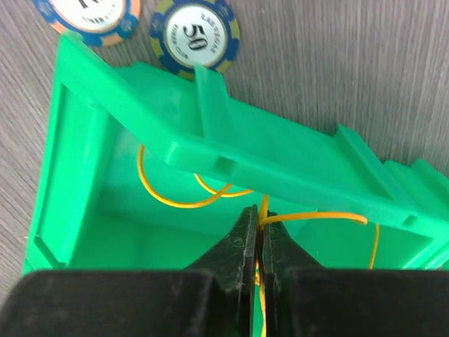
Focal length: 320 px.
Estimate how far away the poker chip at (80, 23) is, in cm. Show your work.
Real span ≈ 3.4 cm
Edges: (49, 23), (137, 23)
Span in the image = 137 - 49 = 88 px
Depth = focal length * real span / span in the image = 320 * 3.4 / 88 = 12.4 cm
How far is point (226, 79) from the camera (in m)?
0.16
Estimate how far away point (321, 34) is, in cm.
16.0
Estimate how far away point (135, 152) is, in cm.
17.5
